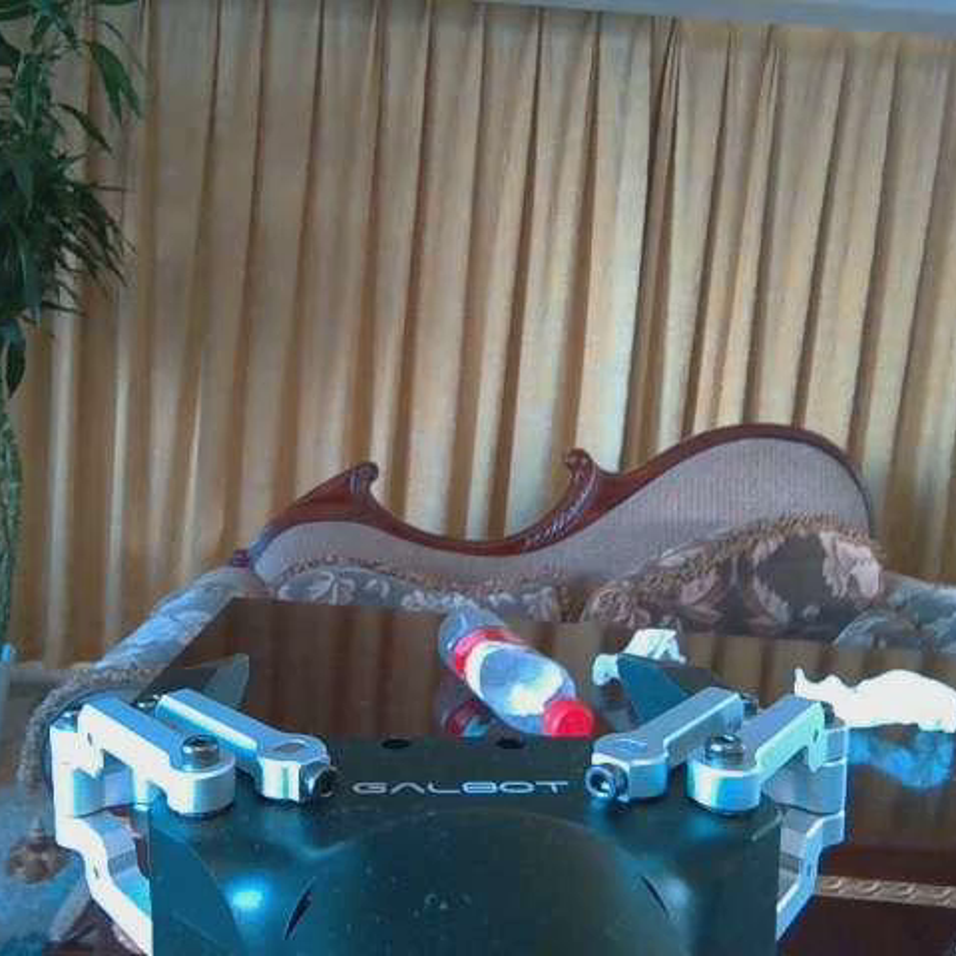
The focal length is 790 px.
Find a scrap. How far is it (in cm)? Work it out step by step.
Position in the image: (891, 700)
Opposite edges: (886, 724), (890, 669)
Span in the image = √((890 - 886)² + (724 - 669)²) = 55 px
Physical span ≈ 4.8 cm
Depth = focal length × physical span / span in the image = 790 × 4.8 / 55 = 68.9 cm
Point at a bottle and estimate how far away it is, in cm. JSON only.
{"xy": [510, 678], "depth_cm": 59.9}
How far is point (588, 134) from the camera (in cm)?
252.1
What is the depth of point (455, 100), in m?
2.51
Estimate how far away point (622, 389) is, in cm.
253.1
